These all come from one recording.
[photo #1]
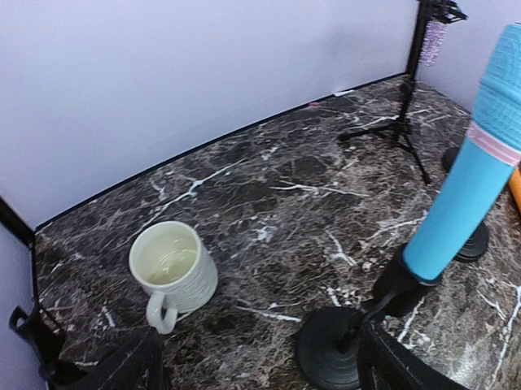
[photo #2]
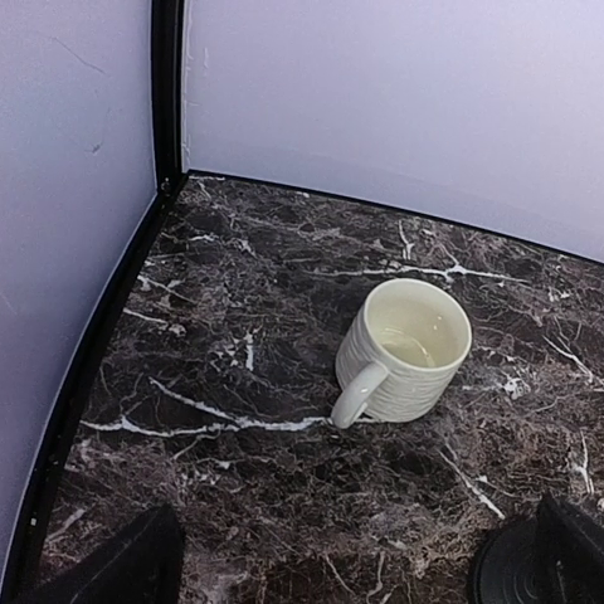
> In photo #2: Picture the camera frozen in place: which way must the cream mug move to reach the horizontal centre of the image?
Left
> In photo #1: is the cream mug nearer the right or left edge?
Left
